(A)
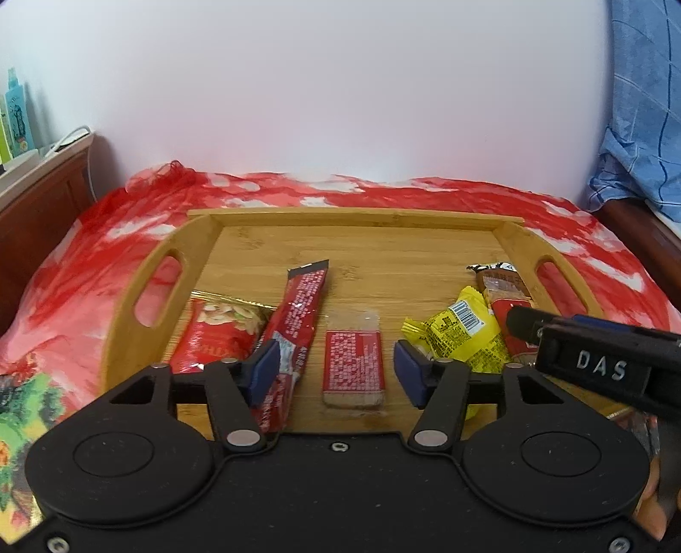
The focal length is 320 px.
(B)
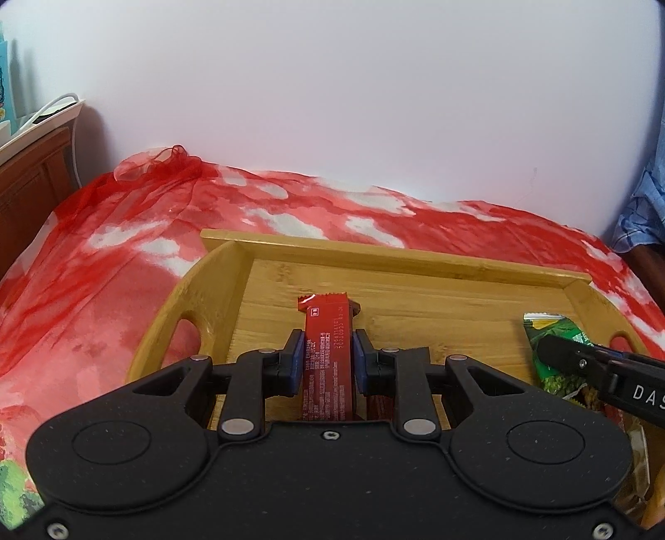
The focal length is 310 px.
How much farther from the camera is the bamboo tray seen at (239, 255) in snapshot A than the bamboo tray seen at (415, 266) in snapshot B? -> 5.0 cm
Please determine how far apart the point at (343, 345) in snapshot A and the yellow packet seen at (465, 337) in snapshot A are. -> 8.0 cm
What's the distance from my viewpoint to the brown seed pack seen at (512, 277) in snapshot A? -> 24.0 cm
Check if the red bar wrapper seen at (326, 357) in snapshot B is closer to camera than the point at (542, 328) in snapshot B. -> Yes
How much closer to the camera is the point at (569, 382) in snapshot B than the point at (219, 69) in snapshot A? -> 25.1 cm
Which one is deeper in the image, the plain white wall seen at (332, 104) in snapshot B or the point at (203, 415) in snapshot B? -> The plain white wall seen at (332, 104) in snapshot B
